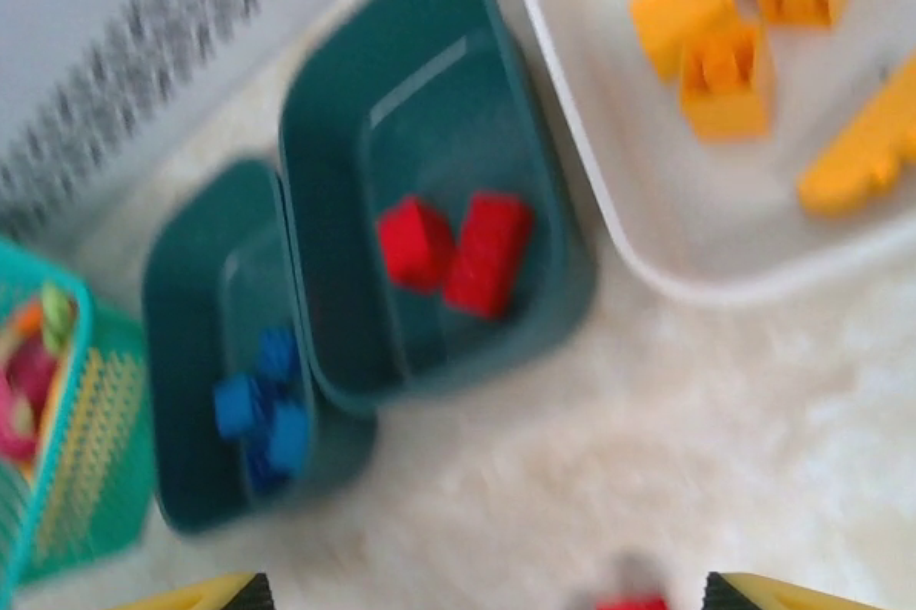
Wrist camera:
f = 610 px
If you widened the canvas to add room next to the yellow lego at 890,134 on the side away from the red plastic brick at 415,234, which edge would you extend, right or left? right
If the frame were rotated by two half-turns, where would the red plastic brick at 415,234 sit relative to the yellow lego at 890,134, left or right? left
